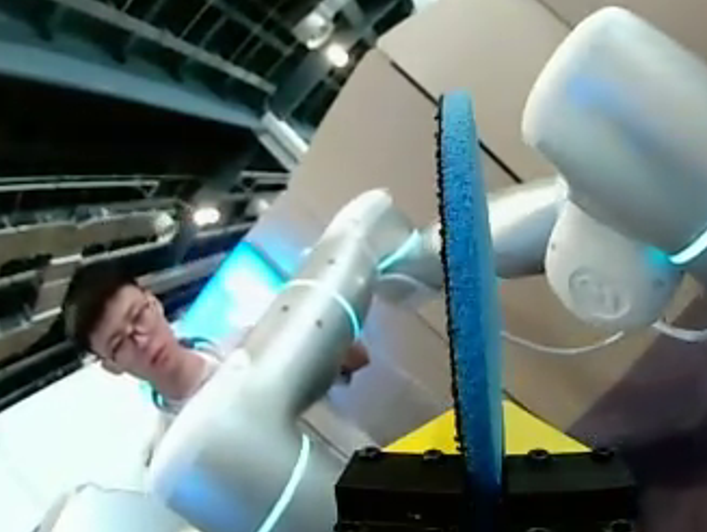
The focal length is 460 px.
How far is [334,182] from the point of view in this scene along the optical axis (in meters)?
1.909

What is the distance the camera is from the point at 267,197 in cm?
764.2

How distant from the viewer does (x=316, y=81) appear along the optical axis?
22.048 feet

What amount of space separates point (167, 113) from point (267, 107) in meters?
1.810

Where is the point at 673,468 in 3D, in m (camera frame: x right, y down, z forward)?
(0.446, 0.318, 0.504)

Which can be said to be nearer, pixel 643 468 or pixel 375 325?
pixel 643 468

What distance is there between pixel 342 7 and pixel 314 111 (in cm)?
197.7

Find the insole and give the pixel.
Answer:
(463, 334)

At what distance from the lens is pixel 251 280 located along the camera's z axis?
1.940 m

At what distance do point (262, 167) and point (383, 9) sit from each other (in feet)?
10.532

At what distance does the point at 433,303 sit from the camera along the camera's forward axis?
193.5 cm

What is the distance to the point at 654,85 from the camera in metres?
0.155

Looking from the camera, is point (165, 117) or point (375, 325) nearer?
point (375, 325)

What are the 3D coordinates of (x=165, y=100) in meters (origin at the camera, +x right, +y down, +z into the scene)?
(-2.660, -2.085, 5.505)

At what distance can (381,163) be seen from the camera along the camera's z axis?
68.52 inches

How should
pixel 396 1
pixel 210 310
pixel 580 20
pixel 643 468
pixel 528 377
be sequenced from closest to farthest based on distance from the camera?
pixel 643 468
pixel 580 20
pixel 528 377
pixel 210 310
pixel 396 1

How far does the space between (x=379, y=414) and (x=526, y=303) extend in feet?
2.918

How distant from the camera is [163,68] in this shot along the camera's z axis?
567.8cm
